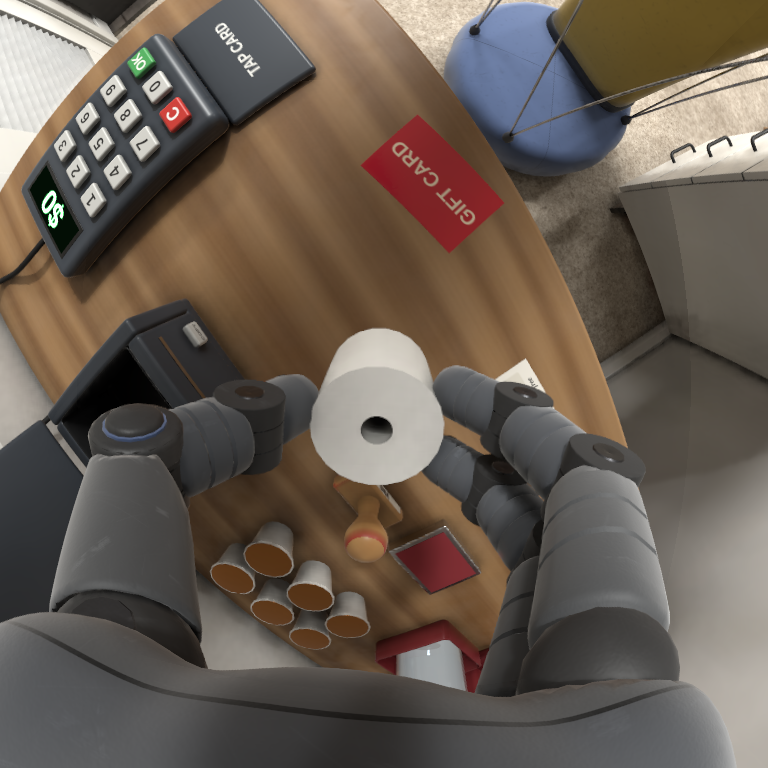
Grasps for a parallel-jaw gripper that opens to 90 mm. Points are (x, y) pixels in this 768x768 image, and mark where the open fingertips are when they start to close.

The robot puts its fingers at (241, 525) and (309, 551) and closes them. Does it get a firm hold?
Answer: Yes

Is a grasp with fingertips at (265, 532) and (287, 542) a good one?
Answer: No

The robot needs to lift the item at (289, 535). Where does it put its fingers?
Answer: [[241, 526], [309, 551]]

